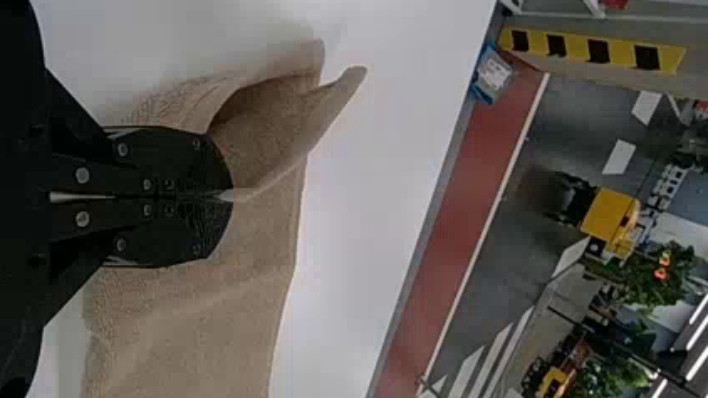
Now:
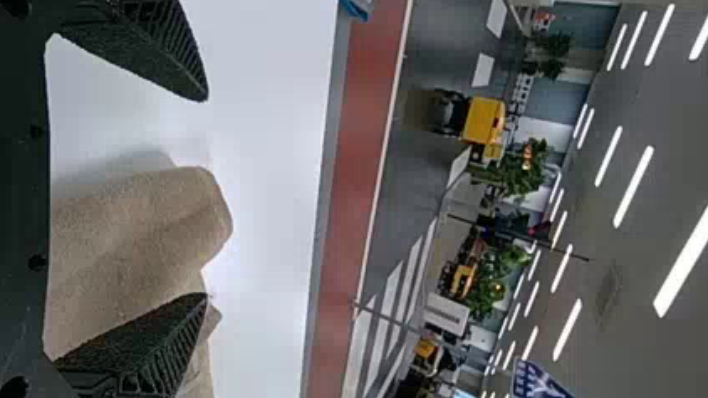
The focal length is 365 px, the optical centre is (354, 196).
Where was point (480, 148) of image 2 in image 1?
[601, 242]
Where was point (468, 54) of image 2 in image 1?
[604, 140]
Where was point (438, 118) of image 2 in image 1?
[555, 202]
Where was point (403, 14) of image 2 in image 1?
[533, 97]
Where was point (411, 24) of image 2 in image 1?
[541, 107]
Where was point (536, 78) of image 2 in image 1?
[690, 172]
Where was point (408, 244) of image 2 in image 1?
[496, 326]
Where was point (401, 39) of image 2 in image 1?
[526, 121]
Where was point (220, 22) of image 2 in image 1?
[325, 189]
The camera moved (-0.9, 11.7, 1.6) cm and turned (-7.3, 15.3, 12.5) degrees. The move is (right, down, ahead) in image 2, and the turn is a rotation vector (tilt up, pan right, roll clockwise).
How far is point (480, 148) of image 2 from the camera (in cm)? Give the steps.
Match in image 1: (601, 242)
Lens distortion: small
Corrected for the turn = (601, 242) rotated by (7.3, -15.3, -12.5) degrees = (478, 155)
Parallax in y = 155 − 148 = 7 px, too small to triangulate
Estimated depth ≈ 874.6 cm
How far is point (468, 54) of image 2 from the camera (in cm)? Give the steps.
Match in image 1: (604, 140)
Lens distortion: small
Corrected for the turn = (604, 140) rotated by (7.3, -15.3, -12.5) degrees = (466, 63)
Parallax in y = 63 − 54 = 9 px, too small to triangulate
Estimated depth ≈ 540.7 cm
